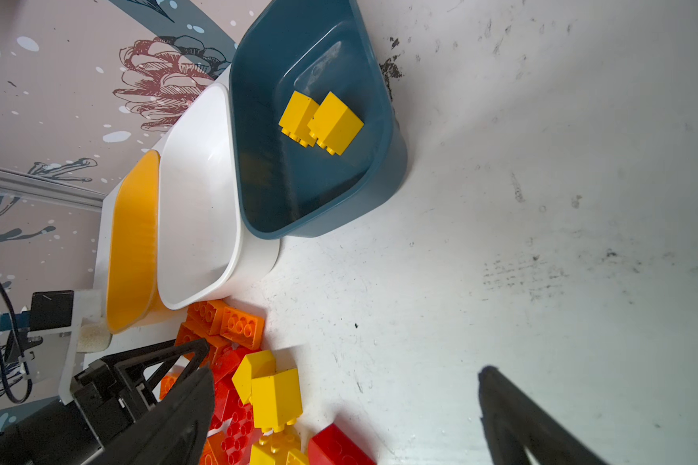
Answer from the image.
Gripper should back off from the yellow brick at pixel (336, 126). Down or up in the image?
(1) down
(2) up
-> (1)
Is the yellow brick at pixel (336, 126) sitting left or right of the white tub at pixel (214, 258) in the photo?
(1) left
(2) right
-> (2)
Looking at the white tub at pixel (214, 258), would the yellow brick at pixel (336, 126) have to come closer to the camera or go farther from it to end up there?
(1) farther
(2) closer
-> (1)
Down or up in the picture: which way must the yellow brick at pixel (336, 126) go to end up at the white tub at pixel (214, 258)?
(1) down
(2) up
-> (1)
